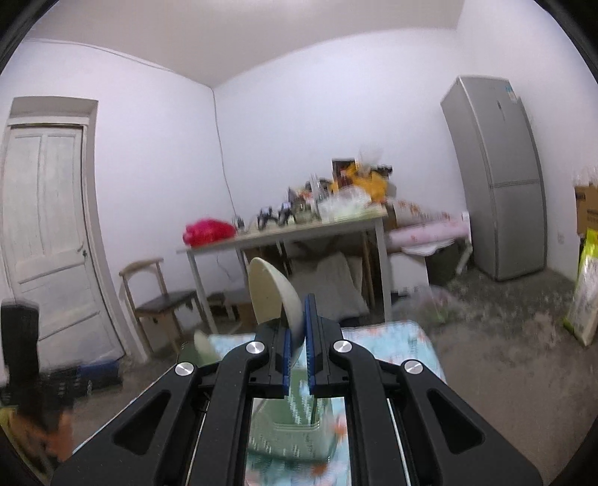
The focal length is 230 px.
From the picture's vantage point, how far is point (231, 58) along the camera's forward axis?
194.3 centimetres

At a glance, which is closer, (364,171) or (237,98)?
(364,171)

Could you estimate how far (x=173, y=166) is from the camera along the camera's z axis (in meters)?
1.854

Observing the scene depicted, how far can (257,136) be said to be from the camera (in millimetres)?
2340

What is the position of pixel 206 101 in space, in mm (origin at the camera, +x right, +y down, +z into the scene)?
(-1119, -1830, 2313)

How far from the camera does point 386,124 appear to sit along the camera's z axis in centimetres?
185.3

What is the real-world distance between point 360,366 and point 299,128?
244.7 centimetres

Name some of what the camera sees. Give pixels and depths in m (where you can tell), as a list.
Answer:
- cream plastic ladle (271, 295): 0.101 m
- white door (49, 232)

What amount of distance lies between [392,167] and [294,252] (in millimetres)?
1210

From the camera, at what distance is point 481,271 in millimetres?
1556

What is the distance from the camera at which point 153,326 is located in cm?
143.8

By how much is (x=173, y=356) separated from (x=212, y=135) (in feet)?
7.849

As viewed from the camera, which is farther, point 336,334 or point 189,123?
point 189,123

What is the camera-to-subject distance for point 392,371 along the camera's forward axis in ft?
0.222

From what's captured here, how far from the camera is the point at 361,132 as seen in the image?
1.957m

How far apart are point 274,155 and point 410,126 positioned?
143.8 cm

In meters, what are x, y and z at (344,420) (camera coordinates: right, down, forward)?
(0.069, 0.242, 0.249)

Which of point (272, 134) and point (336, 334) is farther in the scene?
point (272, 134)
